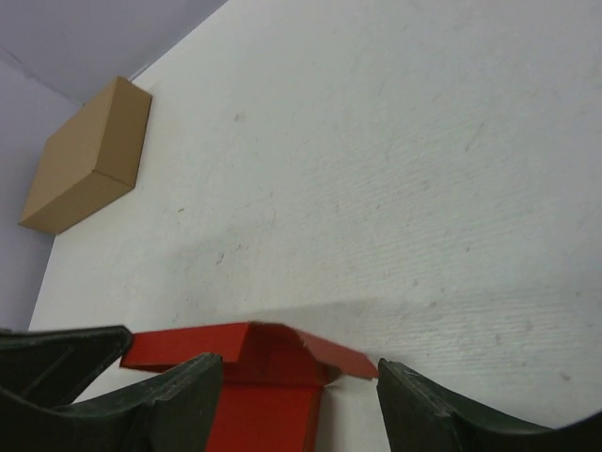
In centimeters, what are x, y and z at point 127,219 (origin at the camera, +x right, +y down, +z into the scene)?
(-24.2, -0.7, 51.9)

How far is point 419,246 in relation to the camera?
239mm

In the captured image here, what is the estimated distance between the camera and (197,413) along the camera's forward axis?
0.103 m

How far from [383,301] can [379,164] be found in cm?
10.5

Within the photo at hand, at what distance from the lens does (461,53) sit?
27.0cm

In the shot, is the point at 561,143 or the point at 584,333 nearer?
the point at 584,333

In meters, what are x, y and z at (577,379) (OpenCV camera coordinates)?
(0.128, 0.071, 0.169)

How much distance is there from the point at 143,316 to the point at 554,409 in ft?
1.249

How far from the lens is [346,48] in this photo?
35.2 centimetres

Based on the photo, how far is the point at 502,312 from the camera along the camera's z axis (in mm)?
197

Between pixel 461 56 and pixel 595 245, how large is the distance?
0.530 feet

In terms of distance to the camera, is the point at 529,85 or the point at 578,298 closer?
the point at 578,298

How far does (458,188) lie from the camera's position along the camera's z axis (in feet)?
0.774

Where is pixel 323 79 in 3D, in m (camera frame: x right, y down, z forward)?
(0.023, -0.141, 0.358)

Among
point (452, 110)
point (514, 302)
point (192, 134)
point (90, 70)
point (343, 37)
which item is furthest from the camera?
point (90, 70)

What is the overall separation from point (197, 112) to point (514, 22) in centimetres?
37.7

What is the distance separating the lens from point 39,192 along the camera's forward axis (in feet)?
2.008

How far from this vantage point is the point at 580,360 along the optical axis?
0.558 ft

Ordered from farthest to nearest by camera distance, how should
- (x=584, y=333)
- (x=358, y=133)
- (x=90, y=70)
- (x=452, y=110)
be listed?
1. (x=90, y=70)
2. (x=358, y=133)
3. (x=452, y=110)
4. (x=584, y=333)

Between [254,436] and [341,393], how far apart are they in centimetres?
7.4

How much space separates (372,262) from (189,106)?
1.258 feet

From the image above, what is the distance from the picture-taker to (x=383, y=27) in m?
0.331

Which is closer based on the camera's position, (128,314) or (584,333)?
(584,333)
